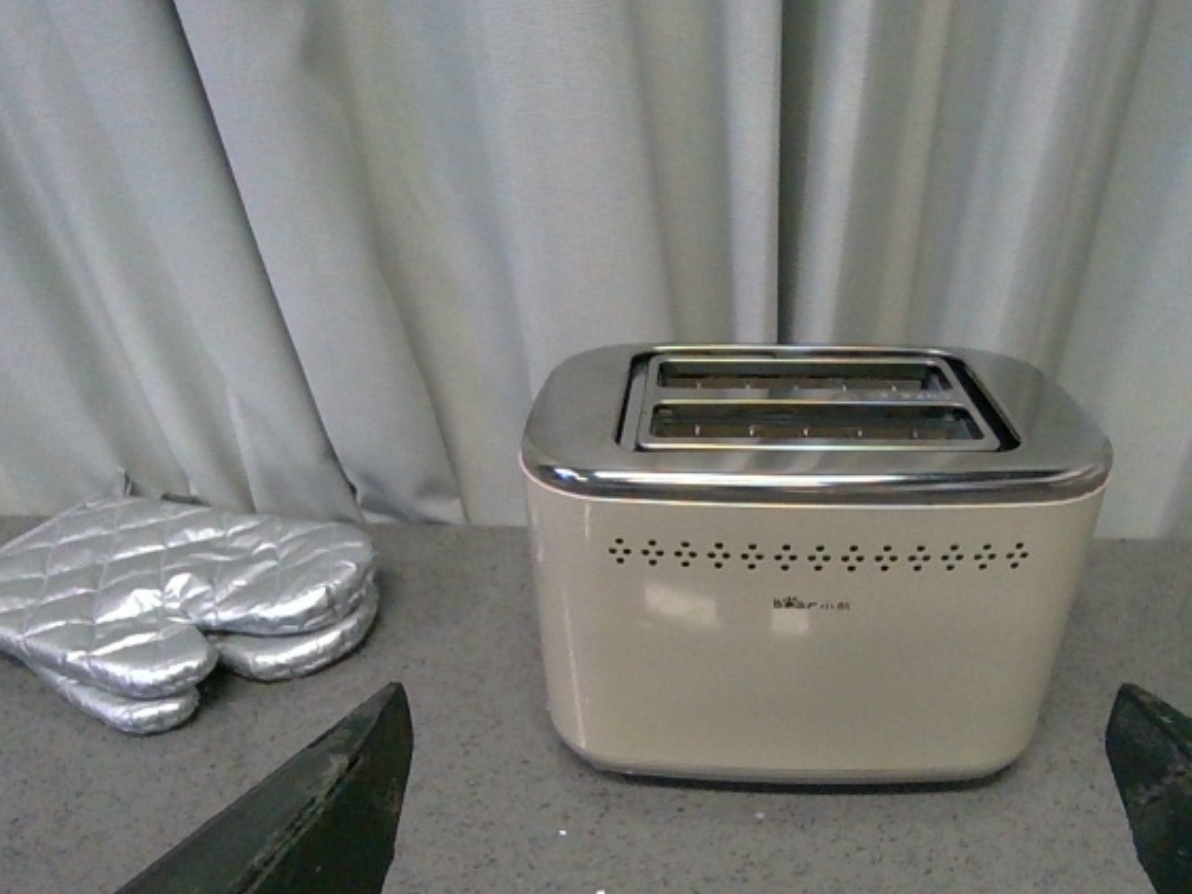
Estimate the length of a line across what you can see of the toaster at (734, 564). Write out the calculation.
Actual size ≈ 22.8 cm
Opposite edges: (533, 564), (1083, 564)
Size in pixels = 1083 − 533 = 550 px
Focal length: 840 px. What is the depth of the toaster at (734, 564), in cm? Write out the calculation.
Distance = focal length × actual size ÷ size in pixels = 840 × 22.8 ÷ 550 = 34.8 cm
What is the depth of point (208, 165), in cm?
48.0
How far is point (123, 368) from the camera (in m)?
0.591
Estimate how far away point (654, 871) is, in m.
0.375
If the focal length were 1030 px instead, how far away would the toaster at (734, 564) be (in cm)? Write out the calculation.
Distance = focal length × actual size ÷ size in pixels = 1030 × 22.8 ÷ 550 = 42.7 cm
